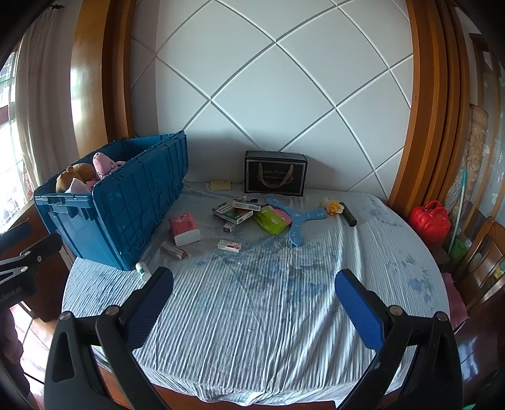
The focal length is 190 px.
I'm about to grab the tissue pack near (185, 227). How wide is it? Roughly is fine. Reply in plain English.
Measured across, the tissue pack near (185, 227) comes to 9 centimetres.
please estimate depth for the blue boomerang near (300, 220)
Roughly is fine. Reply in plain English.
The blue boomerang near (300, 220) sits 72 centimetres from the camera.
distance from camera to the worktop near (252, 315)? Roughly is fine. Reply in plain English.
The worktop near (252, 315) sits 42 centimetres from the camera.
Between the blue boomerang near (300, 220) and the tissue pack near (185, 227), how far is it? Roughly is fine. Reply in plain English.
The distance separating the tissue pack near (185, 227) and the blue boomerang near (300, 220) is roughly 42 centimetres.
